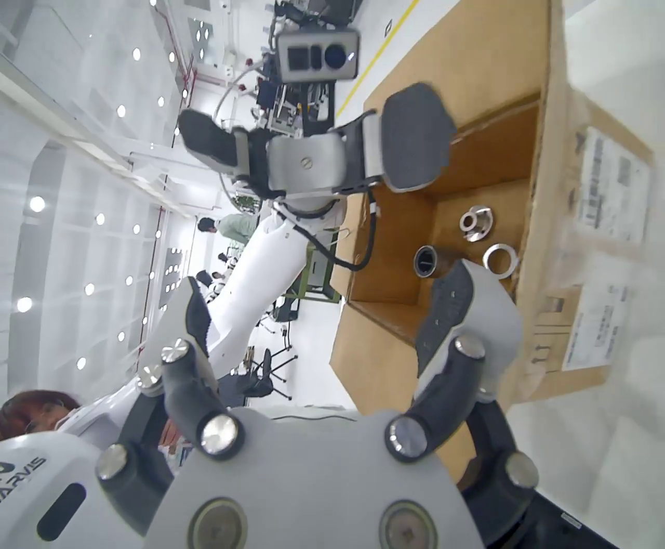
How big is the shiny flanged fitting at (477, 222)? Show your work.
Actual size ≈ 5.2 cm
Opposite edges: (470, 208), (485, 237)
Size in the image = √((485 - 470)² + (237 - 208)²) = 33 px
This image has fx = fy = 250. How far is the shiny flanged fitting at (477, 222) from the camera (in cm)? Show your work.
Distance = focal length · actual size / size in the image = 250 · 5.2 / 33 = 39.4 cm
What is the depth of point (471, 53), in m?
0.205
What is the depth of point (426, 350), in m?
0.085
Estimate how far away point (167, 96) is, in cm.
518.3
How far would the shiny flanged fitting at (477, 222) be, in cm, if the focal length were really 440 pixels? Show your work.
Distance = focal length · actual size / size in the image = 440 · 5.2 / 33 = 69.3 cm
